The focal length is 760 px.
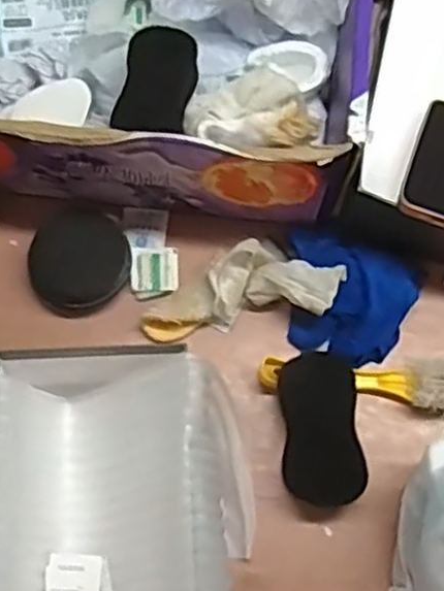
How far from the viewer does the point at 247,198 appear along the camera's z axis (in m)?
0.69

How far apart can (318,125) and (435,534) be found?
0.38 m

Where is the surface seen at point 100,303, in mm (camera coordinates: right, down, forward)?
(-113, 8, 704)

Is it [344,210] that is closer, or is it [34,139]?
[34,139]

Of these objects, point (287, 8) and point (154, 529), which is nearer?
point (154, 529)

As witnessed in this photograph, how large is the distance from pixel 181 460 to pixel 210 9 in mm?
407

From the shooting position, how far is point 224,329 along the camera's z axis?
701mm

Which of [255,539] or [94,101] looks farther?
[94,101]

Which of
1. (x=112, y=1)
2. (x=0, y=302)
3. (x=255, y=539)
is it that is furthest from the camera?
(x=112, y=1)

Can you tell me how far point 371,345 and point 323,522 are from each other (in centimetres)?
16.2

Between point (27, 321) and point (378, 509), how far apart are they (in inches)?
14.06

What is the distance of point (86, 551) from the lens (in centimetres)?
61.3

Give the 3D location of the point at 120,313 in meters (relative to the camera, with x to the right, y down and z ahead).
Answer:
(-0.095, 0.017, 0.704)

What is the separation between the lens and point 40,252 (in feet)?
2.30

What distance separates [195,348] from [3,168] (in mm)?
238

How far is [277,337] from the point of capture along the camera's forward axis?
70.3 cm

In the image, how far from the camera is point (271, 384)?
66.9cm

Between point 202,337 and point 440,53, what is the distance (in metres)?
0.34

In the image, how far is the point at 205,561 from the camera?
53.7cm

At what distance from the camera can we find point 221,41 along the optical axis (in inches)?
29.22

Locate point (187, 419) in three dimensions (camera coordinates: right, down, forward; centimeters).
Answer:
(-2.6, 9.4, 57.1)

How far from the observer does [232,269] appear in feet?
2.25

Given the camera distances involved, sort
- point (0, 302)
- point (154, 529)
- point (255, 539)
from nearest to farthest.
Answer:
point (154, 529)
point (255, 539)
point (0, 302)
